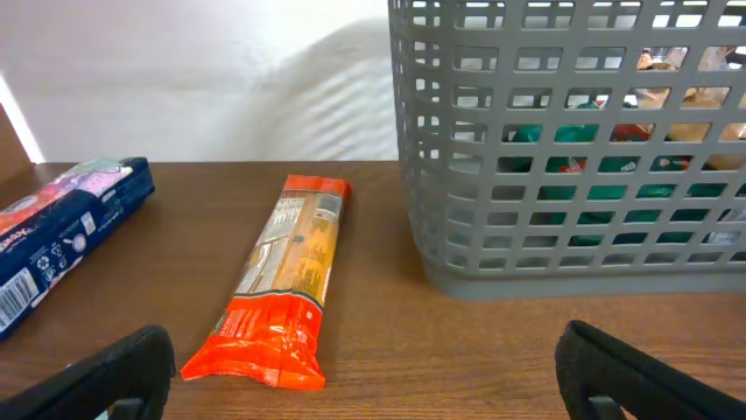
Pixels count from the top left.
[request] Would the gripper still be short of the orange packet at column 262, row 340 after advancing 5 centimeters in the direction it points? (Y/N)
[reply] Y
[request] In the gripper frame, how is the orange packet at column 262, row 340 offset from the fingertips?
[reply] left: 7.7 centimeters, down: 12.5 centimeters and forward: 12.7 centimeters
